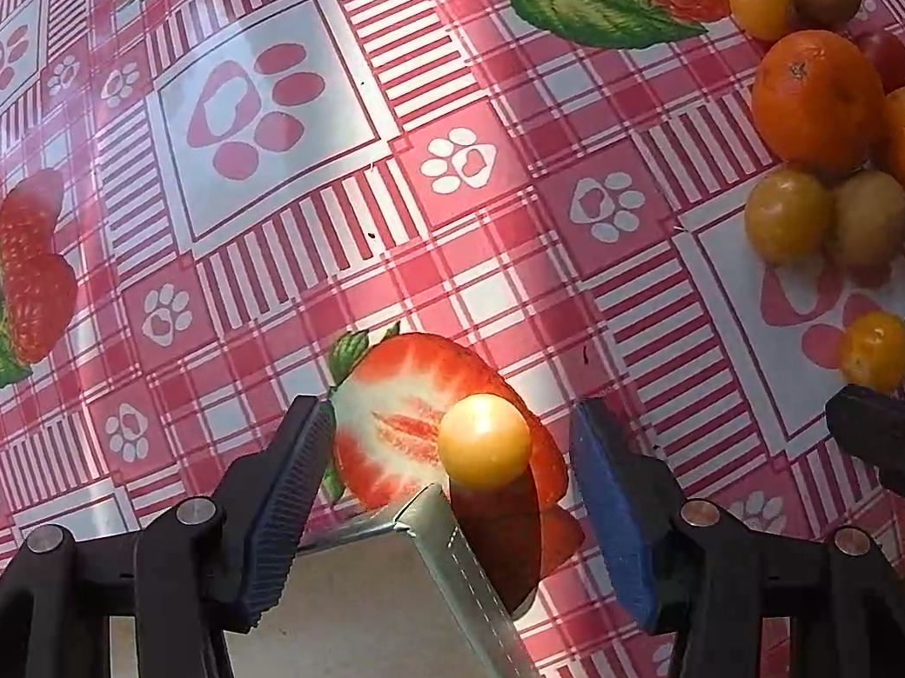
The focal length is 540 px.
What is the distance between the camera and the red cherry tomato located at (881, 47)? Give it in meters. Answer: 0.112 meters
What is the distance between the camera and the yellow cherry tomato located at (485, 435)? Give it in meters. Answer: 0.111 meters
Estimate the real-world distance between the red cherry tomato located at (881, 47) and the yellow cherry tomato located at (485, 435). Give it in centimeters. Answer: 16.0 centimeters
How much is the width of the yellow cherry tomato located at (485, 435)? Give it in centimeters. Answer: 2.1 centimeters
